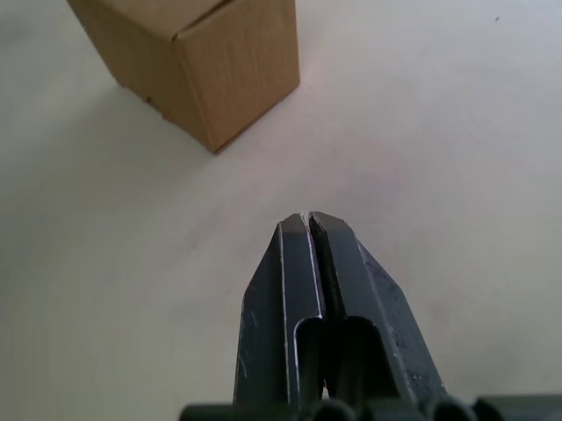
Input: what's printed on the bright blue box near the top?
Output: the box is actually brown cardboard, and no printing can be seen on it.
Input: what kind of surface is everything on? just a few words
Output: a plain, pale, smooth surface
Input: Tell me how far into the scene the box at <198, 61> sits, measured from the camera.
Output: 14.6 cm
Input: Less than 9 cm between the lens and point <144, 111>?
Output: no
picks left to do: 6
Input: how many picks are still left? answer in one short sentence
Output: there are 6 picks left.
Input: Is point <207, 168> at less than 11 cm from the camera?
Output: no
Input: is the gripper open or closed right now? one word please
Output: closed
